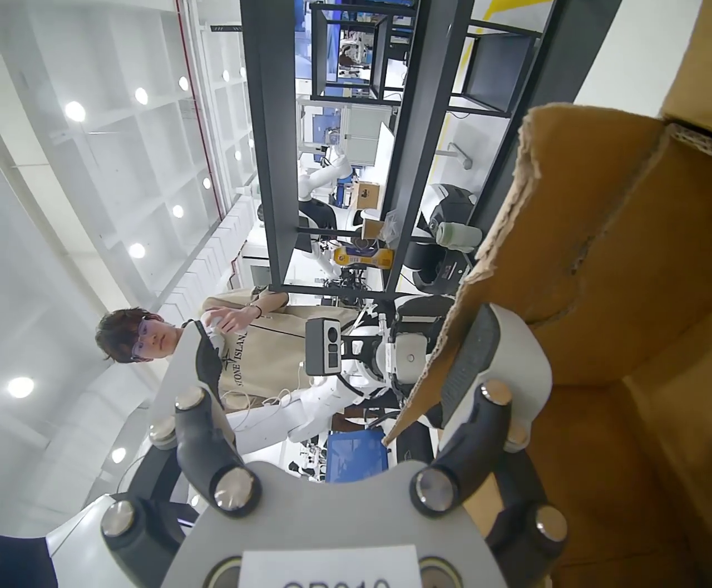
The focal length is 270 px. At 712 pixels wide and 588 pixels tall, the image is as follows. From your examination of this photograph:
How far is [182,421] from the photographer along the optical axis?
0.231ft

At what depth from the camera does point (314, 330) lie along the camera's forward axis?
30.4cm

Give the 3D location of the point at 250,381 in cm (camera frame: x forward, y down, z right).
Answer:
(85.4, 28.4, -32.0)

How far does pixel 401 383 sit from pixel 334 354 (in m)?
0.080

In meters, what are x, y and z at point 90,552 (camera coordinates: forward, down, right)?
(0.304, 0.333, -0.336)

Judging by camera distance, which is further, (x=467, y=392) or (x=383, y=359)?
(x=383, y=359)

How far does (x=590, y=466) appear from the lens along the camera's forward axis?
19.7 cm

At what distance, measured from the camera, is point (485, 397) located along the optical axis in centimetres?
6.7

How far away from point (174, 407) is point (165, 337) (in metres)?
1.015

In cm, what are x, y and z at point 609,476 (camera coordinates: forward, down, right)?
(19.1, 14.1, 20.0)

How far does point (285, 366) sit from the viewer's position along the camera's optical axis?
2.782 feet

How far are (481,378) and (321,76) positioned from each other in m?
1.655

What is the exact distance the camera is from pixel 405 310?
28.7cm

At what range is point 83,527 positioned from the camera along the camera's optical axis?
332 millimetres

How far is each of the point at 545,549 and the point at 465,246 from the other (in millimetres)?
1026

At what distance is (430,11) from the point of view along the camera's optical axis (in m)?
0.528

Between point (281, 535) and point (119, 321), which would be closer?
point (281, 535)

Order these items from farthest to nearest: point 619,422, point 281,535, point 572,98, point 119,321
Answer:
point 119,321 > point 572,98 > point 619,422 > point 281,535

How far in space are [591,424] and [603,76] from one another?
0.393 m

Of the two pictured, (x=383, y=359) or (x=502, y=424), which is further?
(x=383, y=359)

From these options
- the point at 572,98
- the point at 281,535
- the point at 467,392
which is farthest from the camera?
the point at 572,98

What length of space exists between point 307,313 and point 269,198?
502 mm

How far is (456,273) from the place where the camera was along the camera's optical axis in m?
1.371
